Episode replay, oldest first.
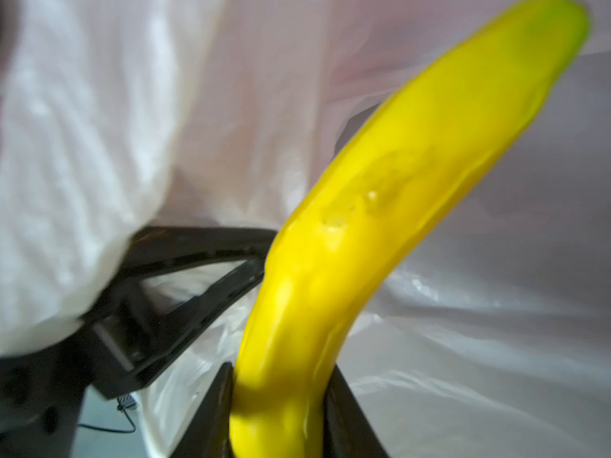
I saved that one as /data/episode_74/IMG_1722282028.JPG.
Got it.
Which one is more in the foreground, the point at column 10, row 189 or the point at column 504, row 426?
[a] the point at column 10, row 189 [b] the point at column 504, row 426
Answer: [a] the point at column 10, row 189
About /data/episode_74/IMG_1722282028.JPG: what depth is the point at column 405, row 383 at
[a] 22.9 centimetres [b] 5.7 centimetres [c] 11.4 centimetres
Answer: [a] 22.9 centimetres
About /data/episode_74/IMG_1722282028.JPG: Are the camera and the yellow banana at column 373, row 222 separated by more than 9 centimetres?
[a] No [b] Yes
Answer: [a] No
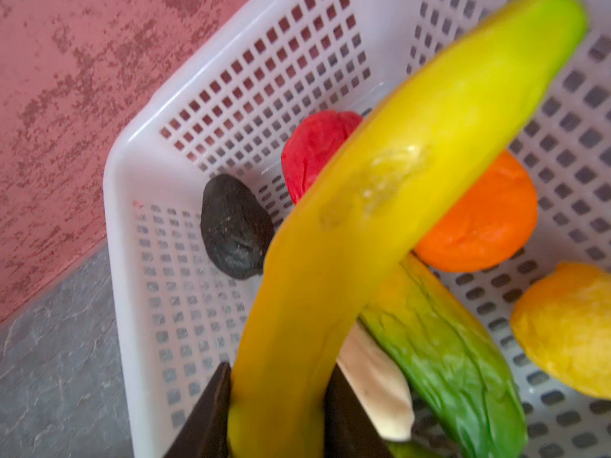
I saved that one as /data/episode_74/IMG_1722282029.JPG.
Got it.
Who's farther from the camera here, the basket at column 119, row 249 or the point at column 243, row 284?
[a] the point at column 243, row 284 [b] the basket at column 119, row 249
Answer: [a] the point at column 243, row 284
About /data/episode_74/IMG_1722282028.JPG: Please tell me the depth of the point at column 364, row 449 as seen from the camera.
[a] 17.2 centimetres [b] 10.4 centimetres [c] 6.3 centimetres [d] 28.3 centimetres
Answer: [c] 6.3 centimetres
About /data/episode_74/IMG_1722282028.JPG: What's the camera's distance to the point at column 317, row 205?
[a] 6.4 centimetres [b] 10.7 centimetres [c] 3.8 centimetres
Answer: [a] 6.4 centimetres
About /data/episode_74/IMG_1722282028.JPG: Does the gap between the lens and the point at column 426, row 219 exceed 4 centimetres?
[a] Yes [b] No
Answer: [a] Yes
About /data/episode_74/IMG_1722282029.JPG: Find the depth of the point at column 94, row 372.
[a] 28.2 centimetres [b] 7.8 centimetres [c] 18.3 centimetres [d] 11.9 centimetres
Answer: [a] 28.2 centimetres
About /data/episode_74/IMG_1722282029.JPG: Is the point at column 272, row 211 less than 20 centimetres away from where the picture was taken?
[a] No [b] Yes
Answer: [a] No
